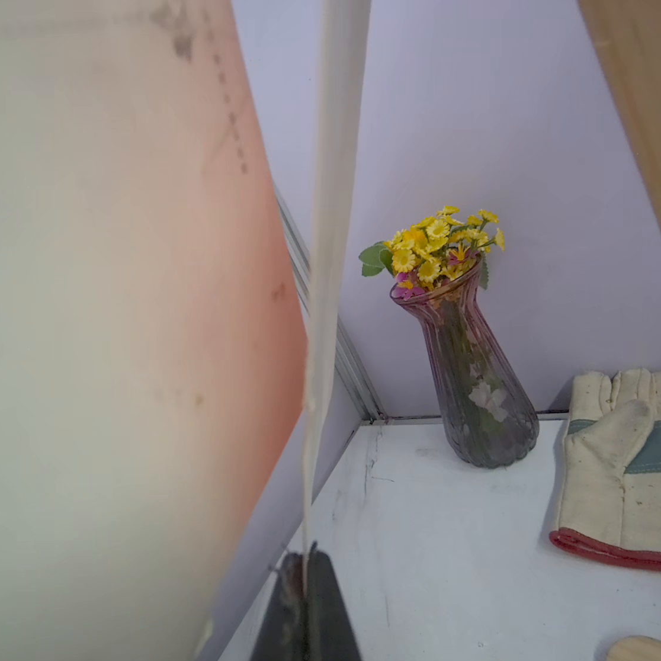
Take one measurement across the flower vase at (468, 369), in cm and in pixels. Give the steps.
Real size ≈ 20.7 cm
Edge pixels: (438, 287), (504, 464)
Size in pixels = √((504 - 438)² + (464 - 287)²) = 189 px
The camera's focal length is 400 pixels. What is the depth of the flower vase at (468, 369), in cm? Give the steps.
Depth = focal length × real size / size in pixels = 400 × 20.7 / 189 = 43.8 cm
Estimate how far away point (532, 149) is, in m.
0.406
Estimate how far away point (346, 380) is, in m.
0.676
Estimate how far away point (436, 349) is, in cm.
43.4
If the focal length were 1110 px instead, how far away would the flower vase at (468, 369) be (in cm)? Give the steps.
Depth = focal length × real size / size in pixels = 1110 × 20.7 / 189 = 121.6 cm
